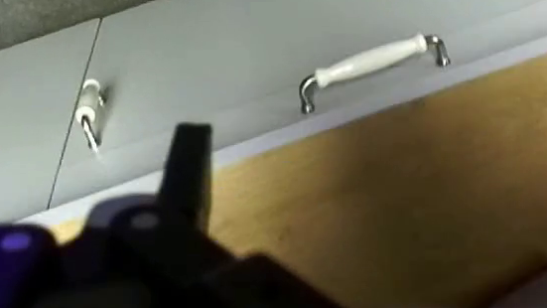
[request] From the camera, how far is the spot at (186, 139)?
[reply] 14.5 centimetres
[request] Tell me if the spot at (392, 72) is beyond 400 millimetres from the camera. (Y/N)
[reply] Y
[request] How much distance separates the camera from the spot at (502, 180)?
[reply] 54.9 centimetres
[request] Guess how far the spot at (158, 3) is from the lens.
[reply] 108.2 centimetres
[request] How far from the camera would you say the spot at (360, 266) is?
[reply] 56.6 centimetres
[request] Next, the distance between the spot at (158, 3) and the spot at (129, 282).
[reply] 101.4 centimetres
